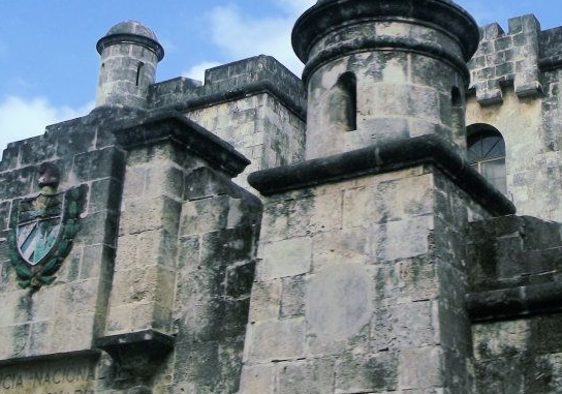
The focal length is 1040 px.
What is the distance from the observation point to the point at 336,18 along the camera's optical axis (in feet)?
26.7

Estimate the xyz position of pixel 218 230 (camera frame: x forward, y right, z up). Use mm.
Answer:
(8195, -483, -256)

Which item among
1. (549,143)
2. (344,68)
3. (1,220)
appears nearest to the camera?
(344,68)

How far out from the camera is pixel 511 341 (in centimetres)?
674

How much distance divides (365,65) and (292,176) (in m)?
1.13

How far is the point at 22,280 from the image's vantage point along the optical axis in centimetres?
905

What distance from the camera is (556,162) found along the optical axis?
1680 cm

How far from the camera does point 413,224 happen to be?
6.81 metres

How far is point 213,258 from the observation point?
811 centimetres

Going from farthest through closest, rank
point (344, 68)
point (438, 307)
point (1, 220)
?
point (1, 220), point (344, 68), point (438, 307)

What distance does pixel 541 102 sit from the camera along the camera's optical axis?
1725 cm

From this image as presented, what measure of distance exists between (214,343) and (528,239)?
95.8 inches

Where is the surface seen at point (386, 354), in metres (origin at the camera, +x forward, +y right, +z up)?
(6.56, 0.67, -0.99)

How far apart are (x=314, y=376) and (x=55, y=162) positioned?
3.66 metres

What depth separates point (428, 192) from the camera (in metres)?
6.85

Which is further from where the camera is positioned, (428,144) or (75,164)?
(75,164)

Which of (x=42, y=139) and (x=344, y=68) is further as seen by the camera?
(x=42, y=139)

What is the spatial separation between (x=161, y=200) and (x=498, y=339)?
118 inches

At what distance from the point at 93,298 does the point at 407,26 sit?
3288 millimetres

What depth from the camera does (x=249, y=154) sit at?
18.1 meters

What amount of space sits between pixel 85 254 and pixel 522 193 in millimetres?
9931

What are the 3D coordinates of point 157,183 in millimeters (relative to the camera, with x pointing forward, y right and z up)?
(8482, -989, 111)

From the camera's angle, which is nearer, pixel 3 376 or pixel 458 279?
pixel 458 279
